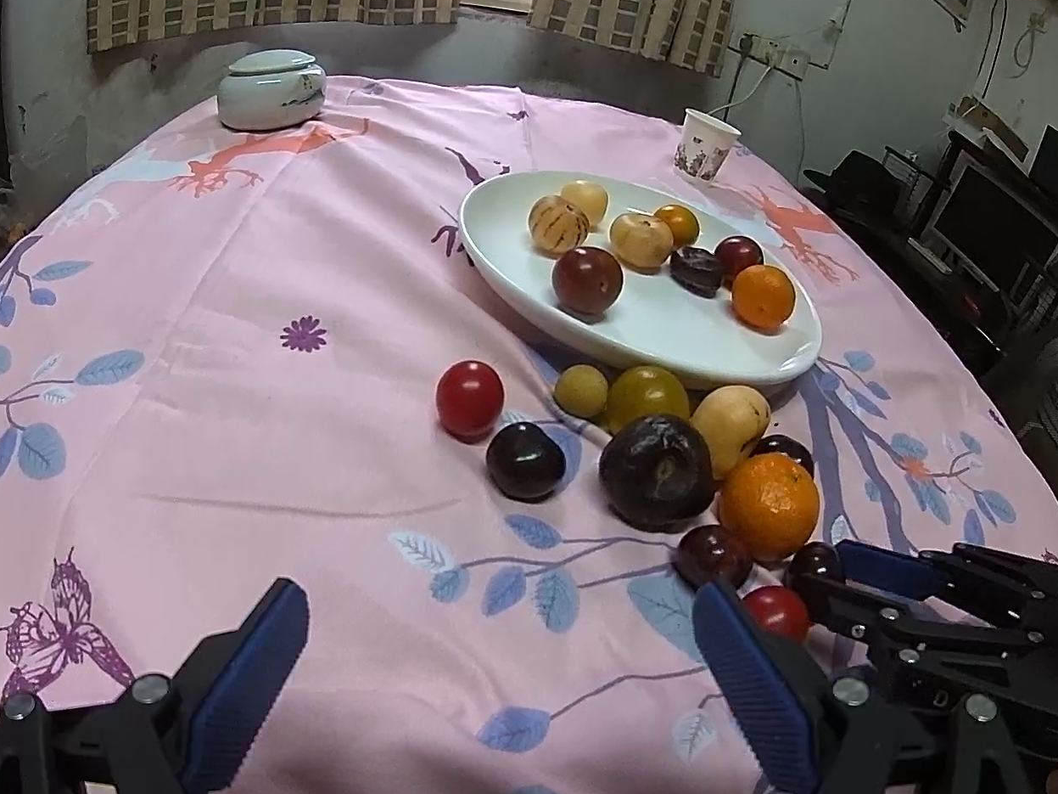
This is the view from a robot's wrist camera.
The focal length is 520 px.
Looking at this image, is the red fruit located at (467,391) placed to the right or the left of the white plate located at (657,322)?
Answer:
left
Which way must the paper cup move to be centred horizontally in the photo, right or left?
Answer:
left
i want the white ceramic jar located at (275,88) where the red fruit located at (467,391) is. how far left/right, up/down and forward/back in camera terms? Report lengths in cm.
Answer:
right 23.9 cm, down 37.3 cm and back 23.3 cm
